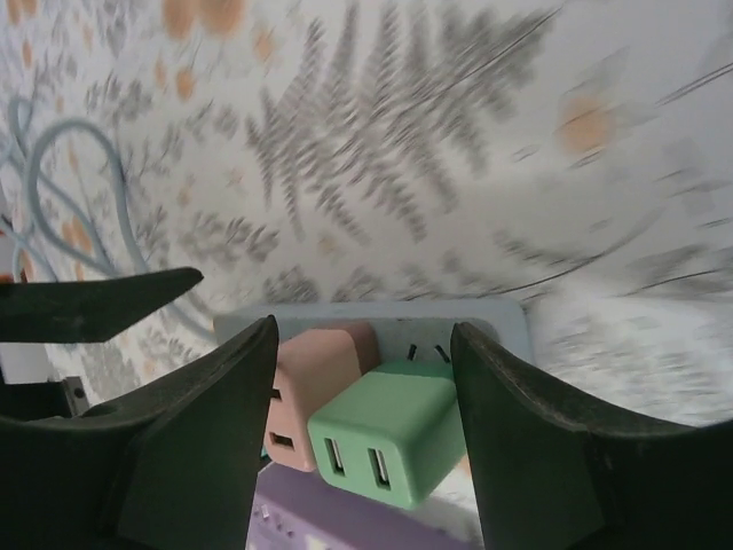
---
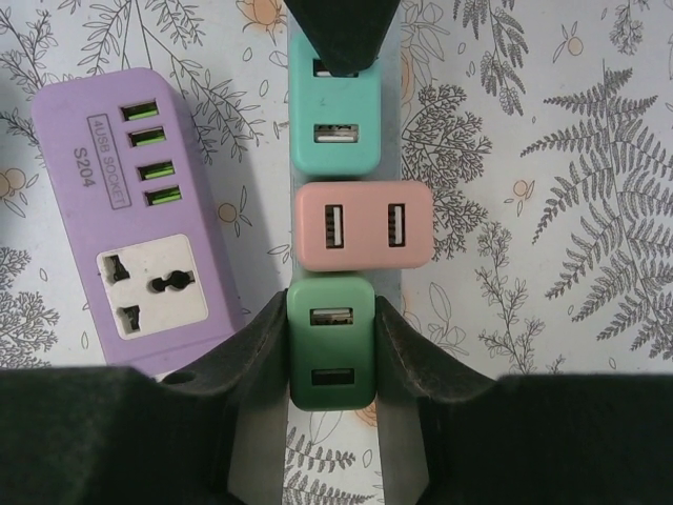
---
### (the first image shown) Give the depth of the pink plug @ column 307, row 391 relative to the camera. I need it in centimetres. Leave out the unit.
14.9

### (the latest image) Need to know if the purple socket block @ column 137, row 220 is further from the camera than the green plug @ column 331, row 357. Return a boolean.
True

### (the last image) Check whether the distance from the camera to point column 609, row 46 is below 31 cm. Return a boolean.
True

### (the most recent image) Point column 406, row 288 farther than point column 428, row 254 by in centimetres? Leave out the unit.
7.8

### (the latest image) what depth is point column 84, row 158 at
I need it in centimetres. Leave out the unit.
14.7

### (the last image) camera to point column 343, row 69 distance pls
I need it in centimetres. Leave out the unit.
11.2

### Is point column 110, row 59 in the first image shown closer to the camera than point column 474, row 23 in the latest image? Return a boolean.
False

